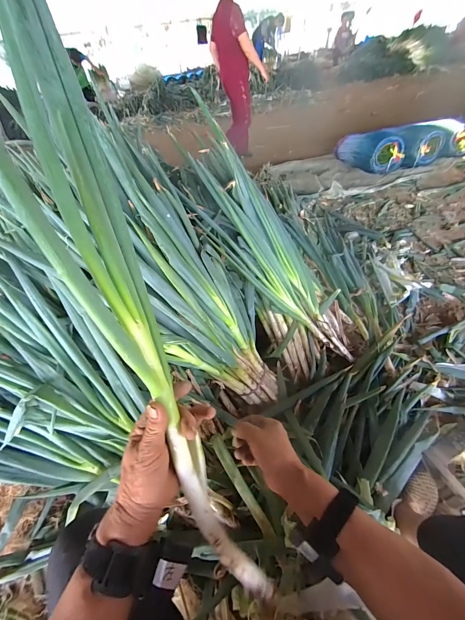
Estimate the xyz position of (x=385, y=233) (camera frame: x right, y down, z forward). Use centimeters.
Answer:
(91.3, -45.5, 156.3)

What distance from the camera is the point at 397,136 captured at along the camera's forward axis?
1.991 metres

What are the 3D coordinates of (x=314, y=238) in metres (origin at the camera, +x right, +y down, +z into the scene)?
(0.403, -0.347, 1.279)

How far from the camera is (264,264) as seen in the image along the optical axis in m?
0.892

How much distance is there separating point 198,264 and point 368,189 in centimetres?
192.3

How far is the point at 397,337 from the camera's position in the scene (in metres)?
1.089

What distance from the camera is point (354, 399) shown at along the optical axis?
871 mm

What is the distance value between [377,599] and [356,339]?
3.125ft

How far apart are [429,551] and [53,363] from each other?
82.1 centimetres

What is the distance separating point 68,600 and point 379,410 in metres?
0.863

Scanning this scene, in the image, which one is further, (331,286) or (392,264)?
(392,264)

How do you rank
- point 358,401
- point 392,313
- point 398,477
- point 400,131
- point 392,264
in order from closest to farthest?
point 398,477 < point 358,401 < point 392,313 < point 392,264 < point 400,131

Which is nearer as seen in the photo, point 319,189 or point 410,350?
point 410,350

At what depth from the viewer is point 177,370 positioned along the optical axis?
0.735m

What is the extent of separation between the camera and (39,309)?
21.98 inches

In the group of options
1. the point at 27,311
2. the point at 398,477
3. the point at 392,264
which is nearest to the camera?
the point at 27,311

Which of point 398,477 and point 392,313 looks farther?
point 392,313

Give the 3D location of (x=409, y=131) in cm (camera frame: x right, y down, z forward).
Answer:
(133.6, -135.2, 197.9)

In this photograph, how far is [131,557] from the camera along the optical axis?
0.248 metres

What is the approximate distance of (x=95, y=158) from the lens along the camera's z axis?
10.43 inches

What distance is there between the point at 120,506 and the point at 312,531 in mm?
234

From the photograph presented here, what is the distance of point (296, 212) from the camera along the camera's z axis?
1.367 m

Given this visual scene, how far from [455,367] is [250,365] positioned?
0.800 metres
